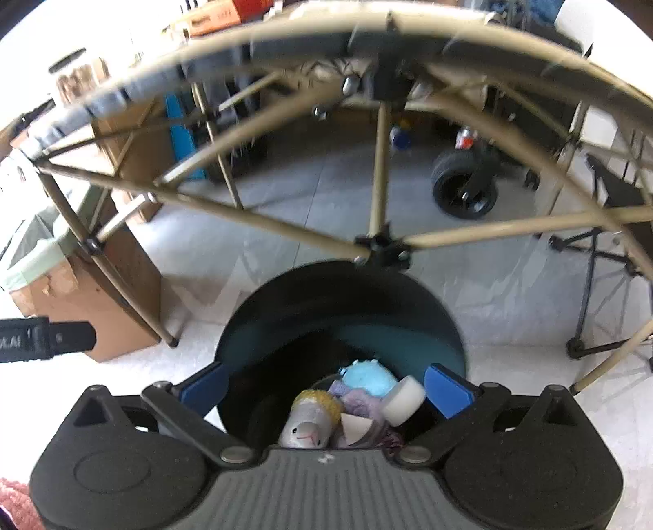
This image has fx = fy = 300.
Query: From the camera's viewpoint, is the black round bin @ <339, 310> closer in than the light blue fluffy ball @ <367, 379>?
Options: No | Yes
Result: Yes
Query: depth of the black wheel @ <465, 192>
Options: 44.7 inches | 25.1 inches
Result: 25.1 inches
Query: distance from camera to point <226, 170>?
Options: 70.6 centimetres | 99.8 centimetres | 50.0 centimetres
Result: 70.6 centimetres
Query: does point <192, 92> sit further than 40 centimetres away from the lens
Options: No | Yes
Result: Yes
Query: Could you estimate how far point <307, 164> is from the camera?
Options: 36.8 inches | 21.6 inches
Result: 36.8 inches
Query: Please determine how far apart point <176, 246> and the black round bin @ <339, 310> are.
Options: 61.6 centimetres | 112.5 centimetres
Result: 61.6 centimetres
